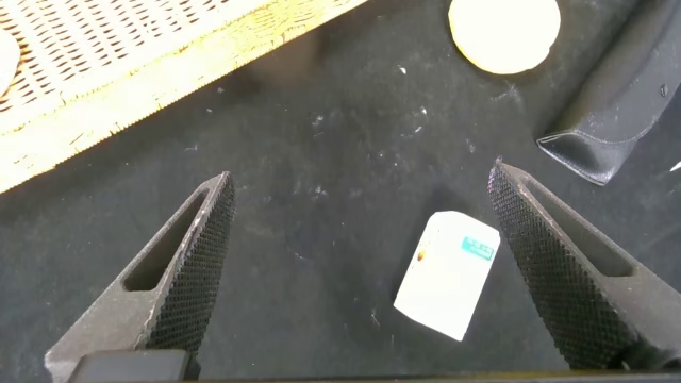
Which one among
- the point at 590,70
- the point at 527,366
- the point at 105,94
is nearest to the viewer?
the point at 105,94

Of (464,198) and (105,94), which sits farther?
(464,198)

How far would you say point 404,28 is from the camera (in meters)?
0.28

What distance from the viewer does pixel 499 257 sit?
0.27 metres

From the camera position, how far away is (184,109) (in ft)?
0.85

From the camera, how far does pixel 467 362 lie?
0.26 metres

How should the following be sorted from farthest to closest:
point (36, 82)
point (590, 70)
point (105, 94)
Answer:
point (590, 70)
point (36, 82)
point (105, 94)

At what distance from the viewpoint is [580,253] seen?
80mm

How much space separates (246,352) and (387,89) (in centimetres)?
22.8

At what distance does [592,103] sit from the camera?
0.865ft

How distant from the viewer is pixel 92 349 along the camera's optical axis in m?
0.06

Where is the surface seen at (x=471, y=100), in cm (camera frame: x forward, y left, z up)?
(28.4, -11.5, 7.4)

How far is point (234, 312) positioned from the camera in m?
0.25

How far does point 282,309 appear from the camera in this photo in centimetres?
25.4

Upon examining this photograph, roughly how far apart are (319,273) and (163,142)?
0.501 ft

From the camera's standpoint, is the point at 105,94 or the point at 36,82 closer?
the point at 105,94

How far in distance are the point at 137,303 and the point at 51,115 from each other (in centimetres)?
18.3

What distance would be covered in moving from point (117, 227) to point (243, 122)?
0.12 m

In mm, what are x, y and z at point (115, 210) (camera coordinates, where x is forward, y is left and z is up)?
(247, 158, -14)

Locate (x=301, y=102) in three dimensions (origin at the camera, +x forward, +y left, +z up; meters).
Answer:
(0.268, 0.025, 0.068)

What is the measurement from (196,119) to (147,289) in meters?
0.21

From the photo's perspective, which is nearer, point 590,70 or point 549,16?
point 549,16

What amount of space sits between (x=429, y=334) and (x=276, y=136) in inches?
7.57
